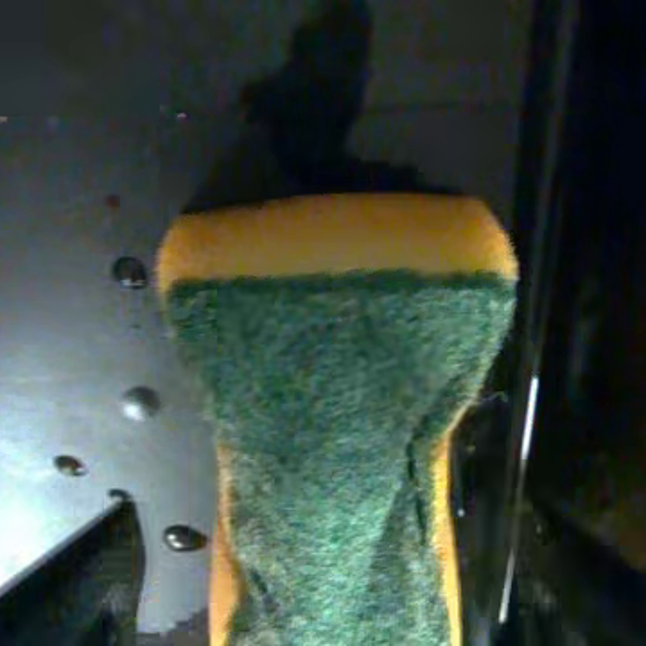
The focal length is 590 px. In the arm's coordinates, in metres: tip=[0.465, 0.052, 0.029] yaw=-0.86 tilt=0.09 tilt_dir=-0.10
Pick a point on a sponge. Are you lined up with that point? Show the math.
Sponge: pixel (332, 413)
Spot straight below the gripper: (327, 518)
Error right in the image: about 0.001 m
Error up in the image: about 0.021 m
Image right, in the arm's axes = (cos(yaw), sin(yaw)) = (cos(-0.86), sin(-0.86)) = (0.652, -0.758)
Image up, in the arm's axes = (-sin(yaw), cos(yaw)) = (0.758, 0.652)
Move = error right * image right + error up * image up = 0.001 * (0.652, -0.758) + 0.021 * (0.758, 0.652) = (0.017, 0.013) m
Goal = tip + move = (0.465, 0.052) + (0.017, 0.013) = (0.482, 0.065) m
Length of the move = sqrt(0.017^2 + 0.013^2) = 0.021 m
Lined up (within 0.02 m)? 0.021 >= 0.02, so no
